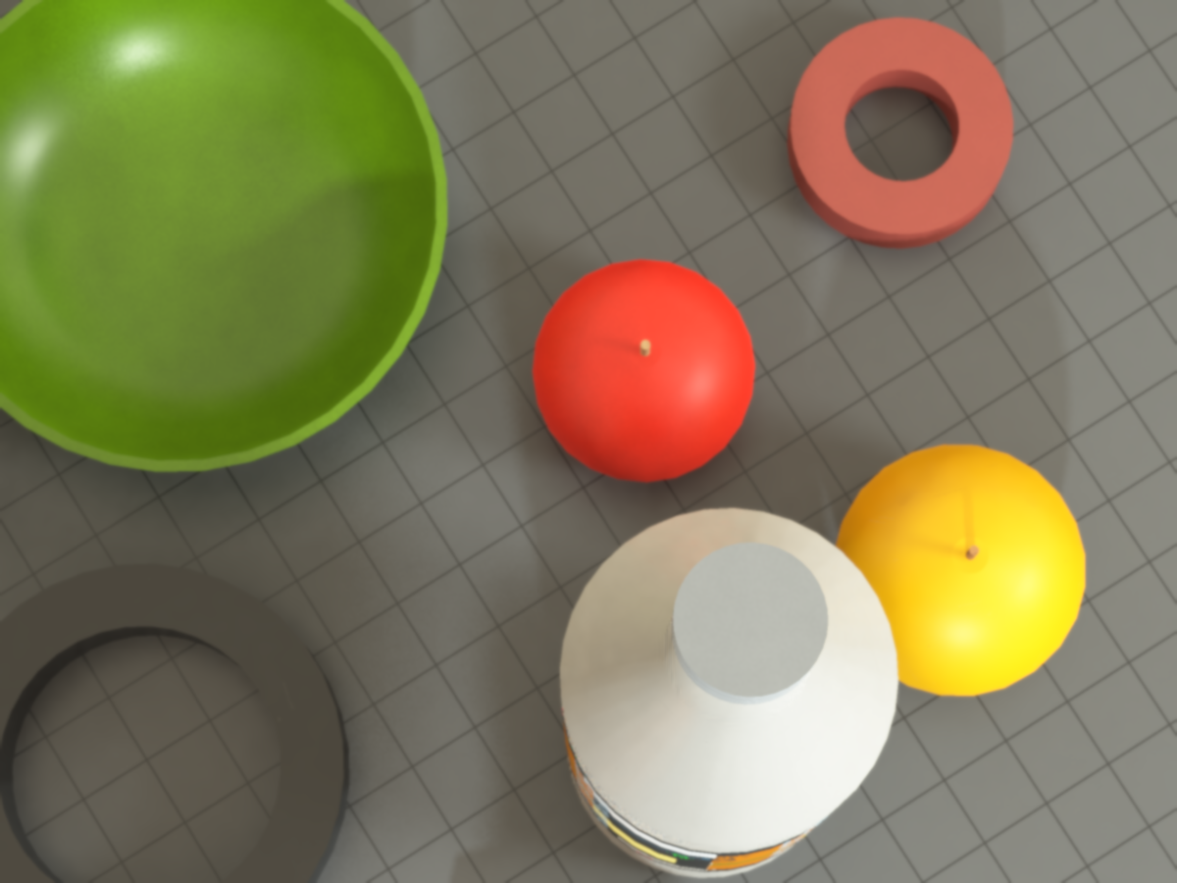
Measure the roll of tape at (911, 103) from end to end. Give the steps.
Actual size ≈ 6.4 cm
Opposite edges: (853, 239), (944, 27)
Size in the image = √((944 − 853)² + (239 − 27)²) = 231 px
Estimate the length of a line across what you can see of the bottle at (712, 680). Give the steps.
Actual size ≈ 7.5 cm
Opposite edges: (604, 563), (832, 810)
Size in the image = √((832 − 604)² + (810 − 563)²) = 336 px
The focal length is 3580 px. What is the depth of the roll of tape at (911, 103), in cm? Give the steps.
Depth = focal length × actual size ÷ size in the image = 3580 × 6.4 ÷ 231 = 99.2 cm
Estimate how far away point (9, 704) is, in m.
0.97
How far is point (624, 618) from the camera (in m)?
0.78
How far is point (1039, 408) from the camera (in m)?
1.00
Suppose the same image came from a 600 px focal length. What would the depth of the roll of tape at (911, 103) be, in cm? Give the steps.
Depth = focal length × actual size ÷ size in the image = 600 × 6.4 ÷ 231 = 16.6 cm
